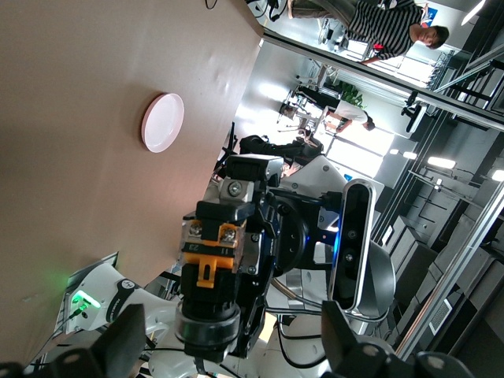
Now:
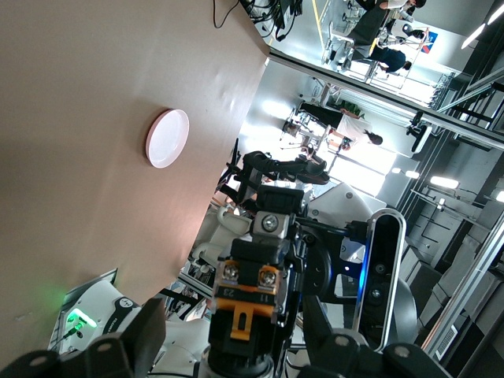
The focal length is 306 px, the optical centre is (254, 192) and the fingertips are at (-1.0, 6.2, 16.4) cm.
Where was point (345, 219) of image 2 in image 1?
[321, 190]
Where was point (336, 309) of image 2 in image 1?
[319, 276]
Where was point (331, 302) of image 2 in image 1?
[311, 268]
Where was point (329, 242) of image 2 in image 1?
[306, 212]
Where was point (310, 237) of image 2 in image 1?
[286, 207]
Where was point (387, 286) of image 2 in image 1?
[359, 250]
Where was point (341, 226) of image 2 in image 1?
[317, 196]
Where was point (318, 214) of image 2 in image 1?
[297, 187]
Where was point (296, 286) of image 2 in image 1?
[272, 251]
